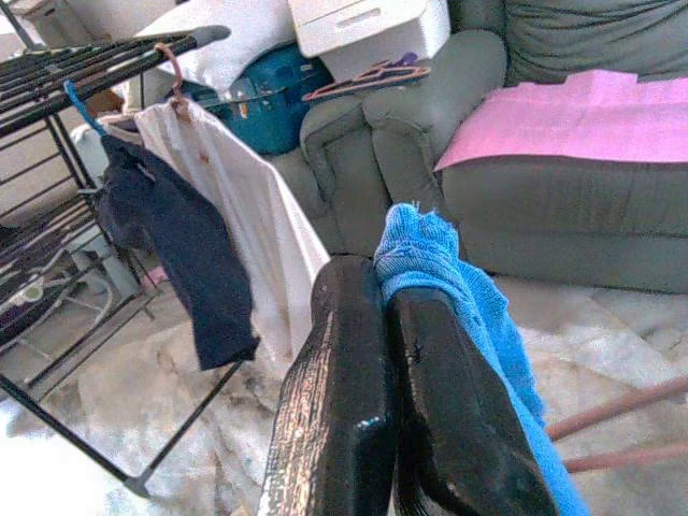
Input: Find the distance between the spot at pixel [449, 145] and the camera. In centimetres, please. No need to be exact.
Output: Along the camera's viewing axis, the spot at pixel [449, 145] is 105 centimetres out.
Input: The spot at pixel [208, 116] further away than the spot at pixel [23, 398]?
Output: Nope
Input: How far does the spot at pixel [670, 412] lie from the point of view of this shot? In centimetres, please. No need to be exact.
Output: The spot at pixel [670, 412] sits 84 centimetres from the camera.
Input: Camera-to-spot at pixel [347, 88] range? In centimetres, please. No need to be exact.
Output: The distance between the lens and the spot at pixel [347, 88] is 118 centimetres.
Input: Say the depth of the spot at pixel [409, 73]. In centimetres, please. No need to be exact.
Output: The spot at pixel [409, 73] is at a depth of 108 centimetres.
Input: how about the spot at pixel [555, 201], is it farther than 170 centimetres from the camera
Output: Nope
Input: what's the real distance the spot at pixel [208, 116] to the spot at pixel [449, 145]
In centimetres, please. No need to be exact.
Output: From the spot at pixel [208, 116] to the spot at pixel [449, 145] it is 59 centimetres.
